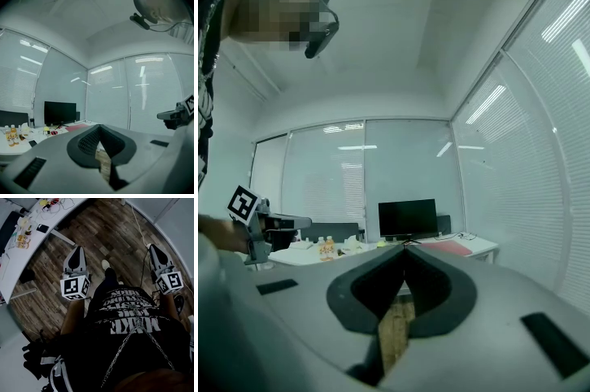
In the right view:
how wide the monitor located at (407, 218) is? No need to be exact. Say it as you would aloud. Thirty-seven centimetres
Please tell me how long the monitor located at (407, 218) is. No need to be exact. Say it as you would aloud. Sixty-two centimetres
